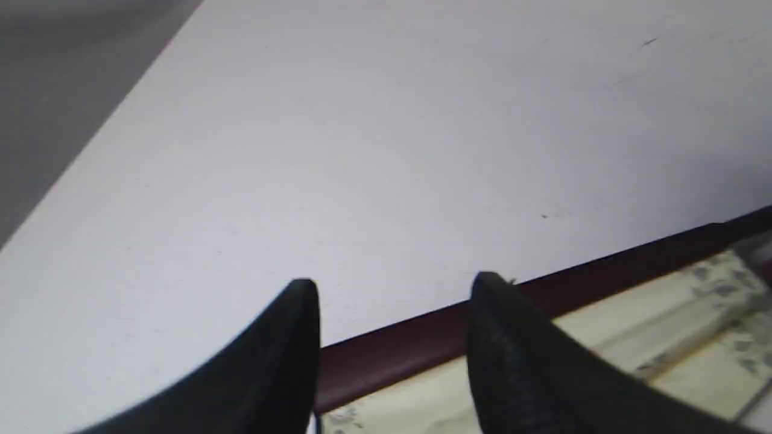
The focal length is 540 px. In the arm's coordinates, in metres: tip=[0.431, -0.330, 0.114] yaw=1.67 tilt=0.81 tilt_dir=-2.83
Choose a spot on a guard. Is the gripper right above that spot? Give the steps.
Guard: at (422, 344)
Going straight down, the gripper lands at: (448, 382)
Gap right in the picture: about -0.011 m
Gap up in the picture: about 0.017 m
Picture right, in the arm's axes = (cos(yaw), sin(yaw)) = (cos(1.67), sin(1.67)) = (-0.099, 0.995)
Picture up, in the arm's axes = (-sin(yaw), cos(yaw)) = (-0.995, -0.099)
Move = gap right * picture right + gap up * picture up = -0.011 * (-0.099, 0.995) + 0.017 * (-0.995, -0.099) = (-0.016, -0.013) m
Goal = tip + move = (0.431, -0.330) + (-0.016, -0.013) = (0.415, -0.343) m
Length of the move = sqrt((-0.016)^2 + (-0.013)^2) = 0.021 m
Lined up (within 0.02 m)? 0.021 >= 0.02, so no
